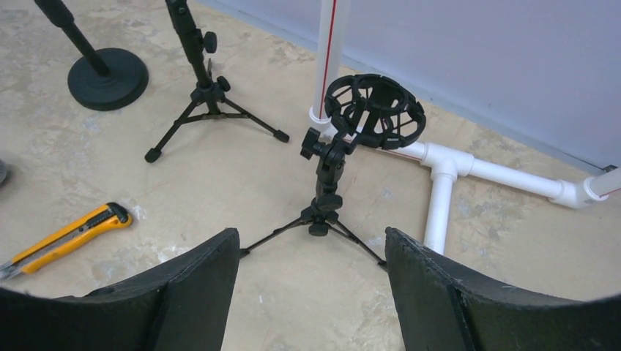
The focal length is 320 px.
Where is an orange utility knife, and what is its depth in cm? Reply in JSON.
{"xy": [110, 217], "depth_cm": 38.4}
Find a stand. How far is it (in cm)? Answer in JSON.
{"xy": [208, 94], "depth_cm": 40.5}
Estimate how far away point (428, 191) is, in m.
0.447
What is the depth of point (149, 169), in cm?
43.1
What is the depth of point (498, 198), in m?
0.451
